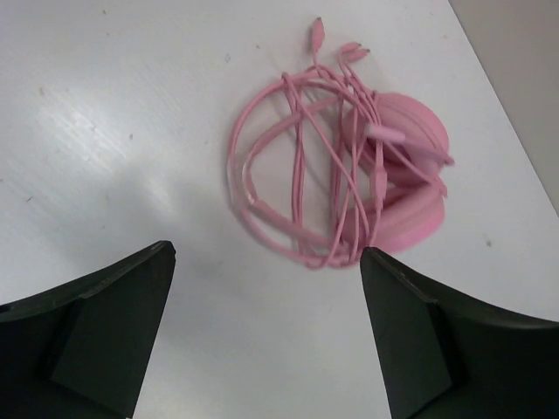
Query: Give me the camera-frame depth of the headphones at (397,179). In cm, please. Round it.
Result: 34 centimetres
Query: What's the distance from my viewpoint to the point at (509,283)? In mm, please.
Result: 523 millimetres
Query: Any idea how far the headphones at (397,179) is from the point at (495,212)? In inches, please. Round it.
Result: 10 inches
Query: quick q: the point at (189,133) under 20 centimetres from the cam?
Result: no
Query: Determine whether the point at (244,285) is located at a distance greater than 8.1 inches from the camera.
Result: yes
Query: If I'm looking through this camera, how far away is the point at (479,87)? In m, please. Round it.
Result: 0.46 metres
